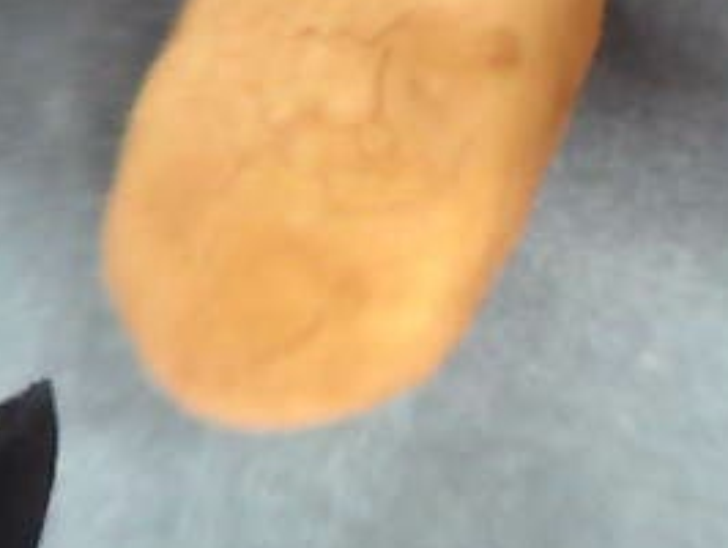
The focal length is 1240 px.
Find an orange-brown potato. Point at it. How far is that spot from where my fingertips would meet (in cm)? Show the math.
Where the fingertips would meet: at (479, 420), depth ≈ 13.3 cm
Orange-brown potato: at (359, 91), depth ≈ 15.6 cm
Ahead = object depth − fingertip depth = 15.6 − 13.3 = 2.3 cm
Right of the fingertips ≈ -1.5 cm
Down from the fingertips ≈ -3.7 cm
Distance = √(ahead² + right² + down²) = √(2.3² + (-1.5)² + (-3.7)²) = 4.6 cm
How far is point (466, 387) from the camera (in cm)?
21.9
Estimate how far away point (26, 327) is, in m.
0.240
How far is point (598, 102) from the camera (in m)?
0.205
